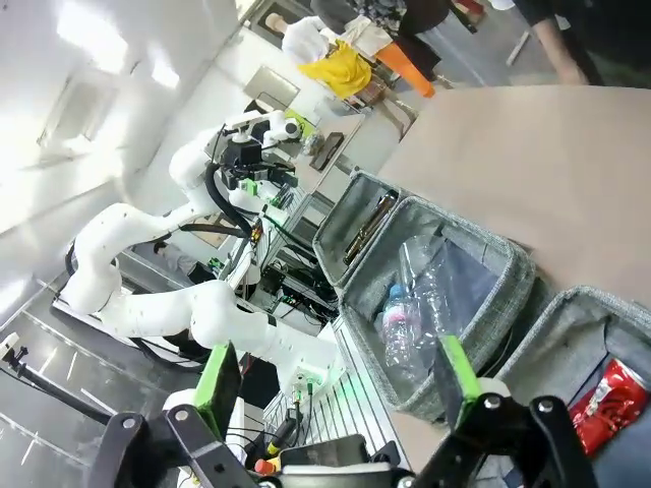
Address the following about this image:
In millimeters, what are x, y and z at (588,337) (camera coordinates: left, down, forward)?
(-246, 81, 278)

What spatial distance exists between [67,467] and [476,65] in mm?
4794

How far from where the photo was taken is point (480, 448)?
0.273 feet

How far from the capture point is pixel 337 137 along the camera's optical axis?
2357 millimetres

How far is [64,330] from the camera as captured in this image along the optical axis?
3.68 m

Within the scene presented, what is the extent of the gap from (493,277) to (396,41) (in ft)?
5.76

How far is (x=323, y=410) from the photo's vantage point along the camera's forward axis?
2.922 ft

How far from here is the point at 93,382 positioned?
3.59 metres

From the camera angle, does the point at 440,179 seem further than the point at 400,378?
Yes

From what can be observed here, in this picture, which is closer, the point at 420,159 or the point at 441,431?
the point at 441,431

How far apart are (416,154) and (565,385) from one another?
703mm

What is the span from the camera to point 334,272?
0.80 metres

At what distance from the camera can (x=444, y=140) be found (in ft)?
2.57

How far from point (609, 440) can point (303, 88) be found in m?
5.98

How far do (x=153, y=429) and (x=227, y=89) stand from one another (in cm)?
601.1

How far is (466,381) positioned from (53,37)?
2.53 metres

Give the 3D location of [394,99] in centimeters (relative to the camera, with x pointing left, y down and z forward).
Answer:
(-69.5, -156.4, 352.5)

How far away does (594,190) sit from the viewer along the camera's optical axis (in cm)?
36.9

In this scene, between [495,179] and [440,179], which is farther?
[440,179]

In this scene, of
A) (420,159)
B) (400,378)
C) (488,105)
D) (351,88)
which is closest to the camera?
(400,378)

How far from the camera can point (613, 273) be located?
302mm

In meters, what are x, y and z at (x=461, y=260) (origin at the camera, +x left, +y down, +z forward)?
(-0.202, 0.014, 0.528)

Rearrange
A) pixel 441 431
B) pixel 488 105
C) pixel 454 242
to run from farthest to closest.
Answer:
pixel 488 105
pixel 454 242
pixel 441 431
